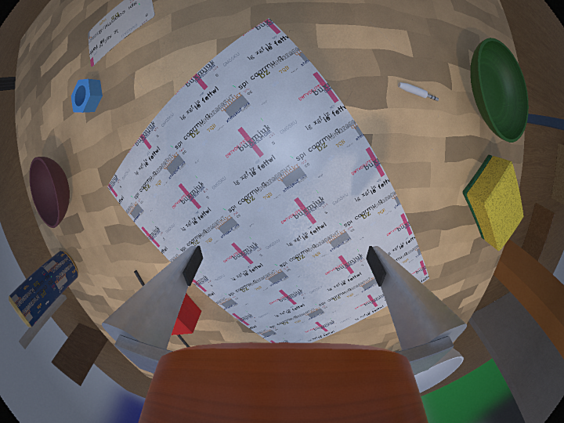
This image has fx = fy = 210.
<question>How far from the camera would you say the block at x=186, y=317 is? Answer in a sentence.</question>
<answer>The block at x=186, y=317 has a depth from the camera of 7.3 inches.</answer>
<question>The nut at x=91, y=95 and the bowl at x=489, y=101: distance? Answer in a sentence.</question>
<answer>A straight line from the nut at x=91, y=95 to the bowl at x=489, y=101 would be 14.8 inches long.</answer>
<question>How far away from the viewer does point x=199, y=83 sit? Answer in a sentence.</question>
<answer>The range from the camera to point x=199, y=83 is 5.0 inches.</answer>
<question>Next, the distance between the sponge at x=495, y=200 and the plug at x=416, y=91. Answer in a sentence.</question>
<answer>distance from the sponge at x=495, y=200 to the plug at x=416, y=91 is roughly 4.8 inches</answer>
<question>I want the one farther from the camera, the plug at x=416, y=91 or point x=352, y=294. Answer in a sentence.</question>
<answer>Of the plug at x=416, y=91 and point x=352, y=294, the more distant from the viewpoint is point x=352, y=294.</answer>
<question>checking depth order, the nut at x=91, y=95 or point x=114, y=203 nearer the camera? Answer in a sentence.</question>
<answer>Comparing the nut at x=91, y=95 with point x=114, y=203, the nearer to the camera is the nut at x=91, y=95.</answer>
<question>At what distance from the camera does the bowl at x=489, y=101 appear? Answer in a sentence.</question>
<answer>The distance from the camera to the bowl at x=489, y=101 is 4.4 inches.</answer>
